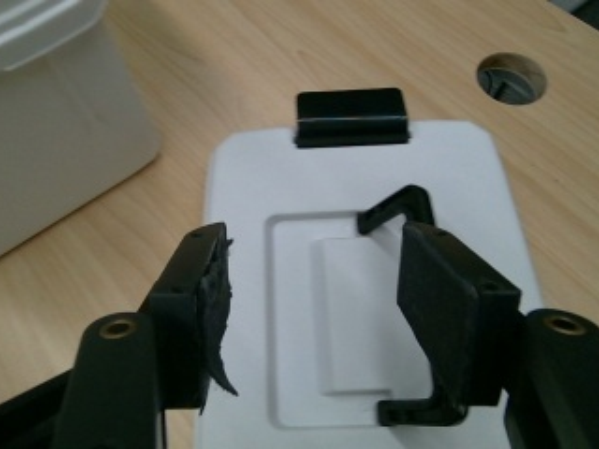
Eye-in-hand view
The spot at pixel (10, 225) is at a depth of 9.0 inches.
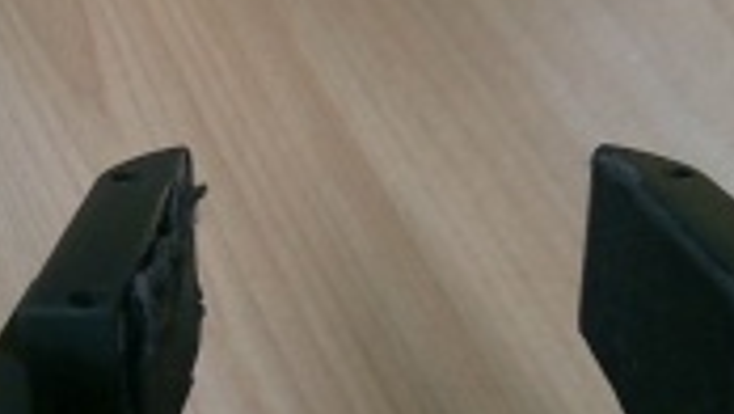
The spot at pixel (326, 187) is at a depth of 6.5 inches.
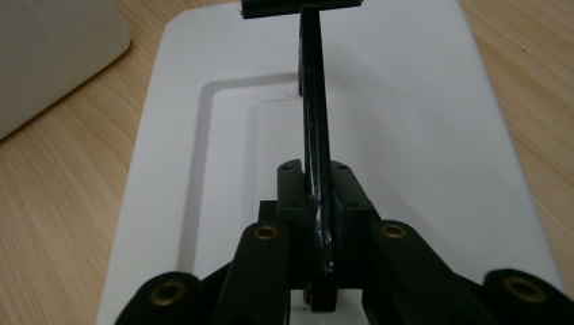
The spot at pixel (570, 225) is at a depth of 6.0 inches.
